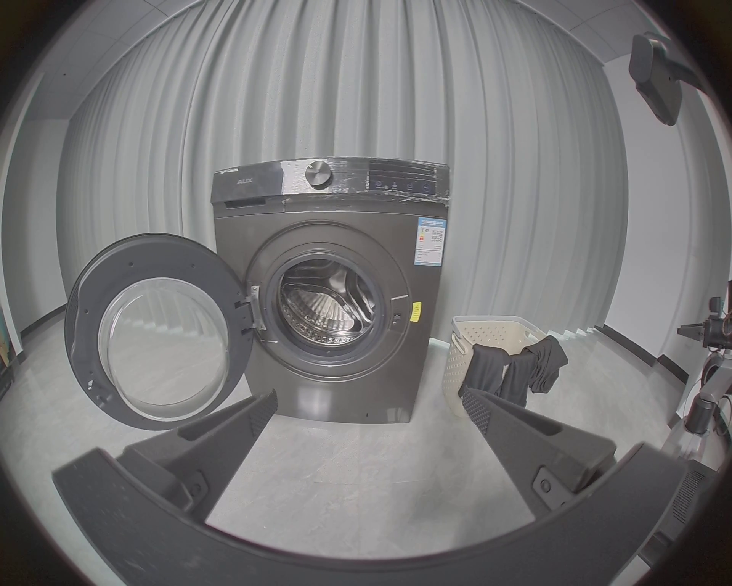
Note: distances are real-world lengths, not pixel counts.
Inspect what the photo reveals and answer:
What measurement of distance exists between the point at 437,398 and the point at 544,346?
0.492 metres

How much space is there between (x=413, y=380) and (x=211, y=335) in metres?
0.577

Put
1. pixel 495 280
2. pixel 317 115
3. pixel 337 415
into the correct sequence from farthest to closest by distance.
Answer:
1. pixel 495 280
2. pixel 317 115
3. pixel 337 415

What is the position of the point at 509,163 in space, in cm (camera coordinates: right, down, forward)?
(78.1, -70.6, 80.7)

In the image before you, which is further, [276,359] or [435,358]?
[435,358]

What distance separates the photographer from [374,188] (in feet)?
1.310

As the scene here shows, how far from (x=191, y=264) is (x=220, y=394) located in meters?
0.345

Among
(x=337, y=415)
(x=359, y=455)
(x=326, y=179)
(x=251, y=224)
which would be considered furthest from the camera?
(x=337, y=415)

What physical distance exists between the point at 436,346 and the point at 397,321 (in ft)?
2.644

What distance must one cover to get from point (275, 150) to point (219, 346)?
2.984ft

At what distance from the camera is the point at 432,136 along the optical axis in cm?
79.9

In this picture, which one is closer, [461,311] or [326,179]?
[326,179]

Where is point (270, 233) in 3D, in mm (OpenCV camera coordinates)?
(-231, -145, 443)

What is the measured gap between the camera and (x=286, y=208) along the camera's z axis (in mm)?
421

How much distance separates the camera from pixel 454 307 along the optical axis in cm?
111.1

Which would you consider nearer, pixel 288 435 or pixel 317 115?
pixel 288 435

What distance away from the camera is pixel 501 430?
0.062 metres

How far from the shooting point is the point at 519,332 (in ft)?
2.503

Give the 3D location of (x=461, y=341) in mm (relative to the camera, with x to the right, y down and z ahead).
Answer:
(348, 179, 666)

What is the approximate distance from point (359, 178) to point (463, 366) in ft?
2.218

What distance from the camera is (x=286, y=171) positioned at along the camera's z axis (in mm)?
393

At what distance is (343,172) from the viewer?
15.52 inches

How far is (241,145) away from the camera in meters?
0.760
